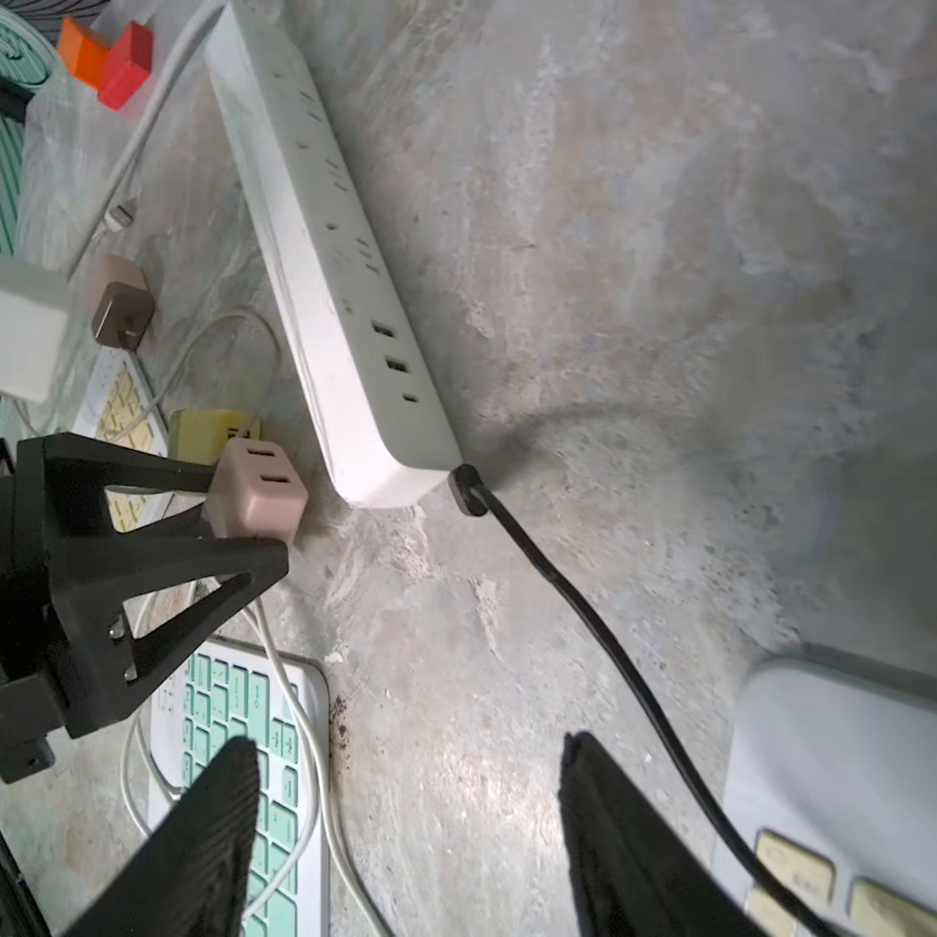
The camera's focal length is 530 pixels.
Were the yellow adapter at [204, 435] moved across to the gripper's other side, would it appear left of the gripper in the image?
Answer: no
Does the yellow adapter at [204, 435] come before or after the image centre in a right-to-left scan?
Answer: after
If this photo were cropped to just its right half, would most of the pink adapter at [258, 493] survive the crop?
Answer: no
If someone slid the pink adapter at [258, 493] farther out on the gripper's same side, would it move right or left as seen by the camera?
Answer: left
